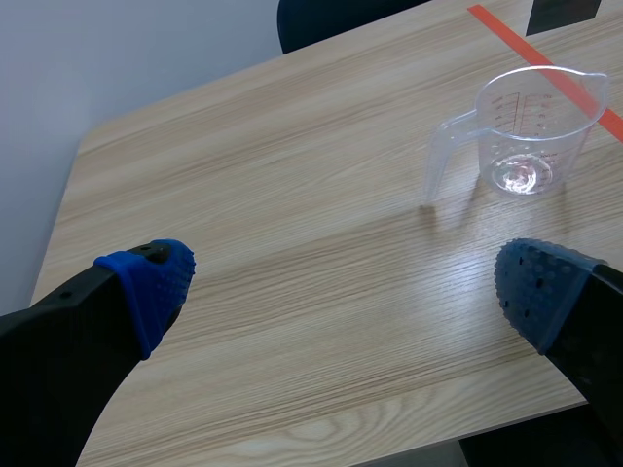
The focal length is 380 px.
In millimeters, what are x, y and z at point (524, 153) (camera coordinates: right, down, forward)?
(164, -69, 296)

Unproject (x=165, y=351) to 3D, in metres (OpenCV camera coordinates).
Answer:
(-0.138, 0.103, 0.355)

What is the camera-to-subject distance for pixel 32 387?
61 mm

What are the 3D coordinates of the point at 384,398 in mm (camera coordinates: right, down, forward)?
(52, 118, 285)

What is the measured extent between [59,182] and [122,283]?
653mm

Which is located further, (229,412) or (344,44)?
(344,44)

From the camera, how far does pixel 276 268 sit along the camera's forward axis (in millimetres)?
379

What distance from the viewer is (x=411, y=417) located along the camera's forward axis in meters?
0.272

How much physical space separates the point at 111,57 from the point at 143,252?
27.93 inches

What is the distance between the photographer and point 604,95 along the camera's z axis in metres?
0.285

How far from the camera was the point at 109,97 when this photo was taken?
65.7 centimetres

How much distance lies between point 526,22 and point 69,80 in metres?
0.677

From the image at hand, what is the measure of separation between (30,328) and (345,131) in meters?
0.446

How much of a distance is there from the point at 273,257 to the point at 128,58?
20.85 inches

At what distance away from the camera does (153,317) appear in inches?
3.57

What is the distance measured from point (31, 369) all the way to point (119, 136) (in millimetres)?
633

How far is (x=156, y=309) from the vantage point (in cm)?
9.1

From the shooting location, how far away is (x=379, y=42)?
573mm

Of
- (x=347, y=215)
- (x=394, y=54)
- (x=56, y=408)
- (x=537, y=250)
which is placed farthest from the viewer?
(x=394, y=54)

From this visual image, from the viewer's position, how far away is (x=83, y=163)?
585 mm

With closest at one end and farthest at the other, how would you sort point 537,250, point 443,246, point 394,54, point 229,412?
point 537,250, point 229,412, point 443,246, point 394,54

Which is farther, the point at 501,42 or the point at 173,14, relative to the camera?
the point at 173,14

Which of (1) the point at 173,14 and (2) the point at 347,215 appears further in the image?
(1) the point at 173,14
